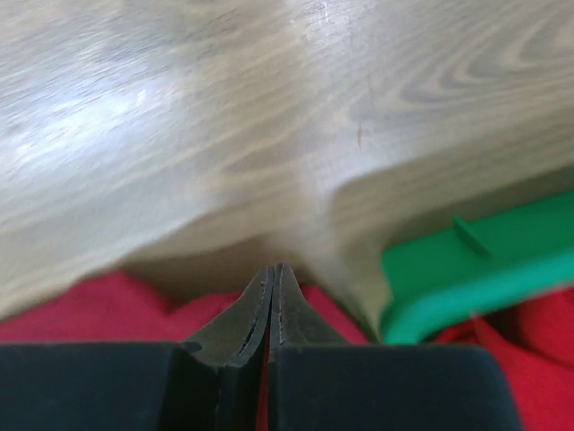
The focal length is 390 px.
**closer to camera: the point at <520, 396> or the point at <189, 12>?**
point at <189, 12>

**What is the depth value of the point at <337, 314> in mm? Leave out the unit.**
198

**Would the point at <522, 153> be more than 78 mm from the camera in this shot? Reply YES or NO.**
YES.

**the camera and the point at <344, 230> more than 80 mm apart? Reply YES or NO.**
YES.

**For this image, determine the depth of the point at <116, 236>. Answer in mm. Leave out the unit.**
178

